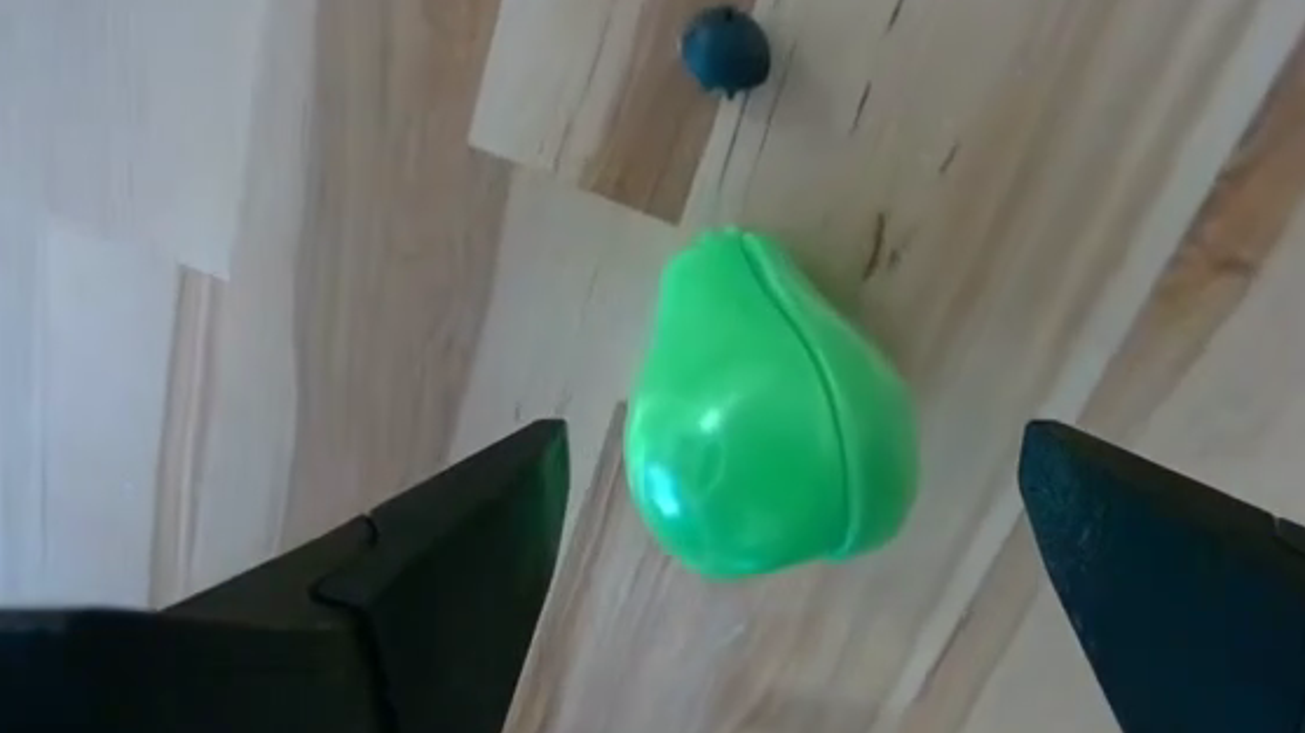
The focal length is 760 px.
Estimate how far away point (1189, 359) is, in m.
0.147
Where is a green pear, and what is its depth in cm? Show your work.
Pixel: (767, 415)
Edge pixels: (771, 240), (771, 572)
Apparent size = 572 - 240 = 332 px
Real size ≈ 5.5 cm
Depth = focal length · real size / apparent size = 760 · 5.5 / 332 = 12.6 cm
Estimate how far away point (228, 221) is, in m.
0.158
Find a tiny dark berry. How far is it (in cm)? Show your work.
Pixel: (725, 52)
Edge pixels: (691, 18), (759, 86)
Apparent size = √((759 - 691)² + (86 - 18)²) = 96 px
Real size ≈ 1.6 cm
Depth = focal length · real size / apparent size = 760 · 1.6 / 96 = 12.7 cm
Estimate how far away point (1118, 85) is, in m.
0.132
